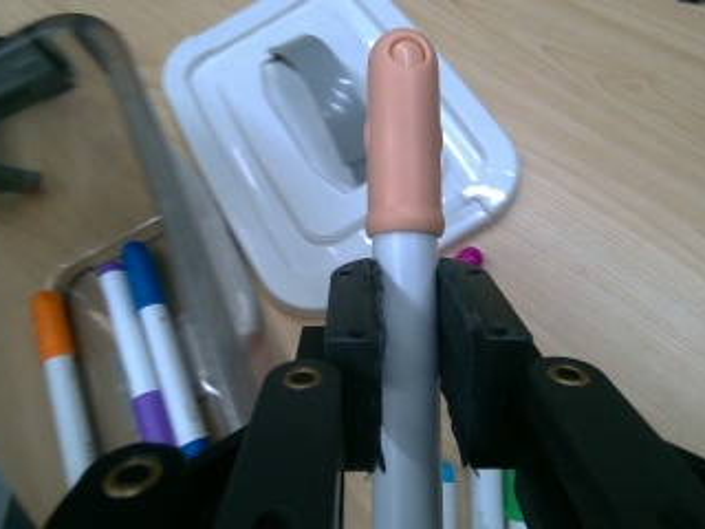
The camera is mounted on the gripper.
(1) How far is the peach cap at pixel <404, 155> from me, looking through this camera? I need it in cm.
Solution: 9.5 cm.
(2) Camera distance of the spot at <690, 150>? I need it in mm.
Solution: 269 mm.
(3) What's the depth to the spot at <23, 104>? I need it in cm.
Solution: 22.8 cm.
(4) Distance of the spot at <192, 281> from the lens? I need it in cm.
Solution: 15.5 cm.
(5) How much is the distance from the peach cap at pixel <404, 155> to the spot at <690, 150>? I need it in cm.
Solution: 25.7 cm.
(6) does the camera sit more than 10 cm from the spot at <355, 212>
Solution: Yes.
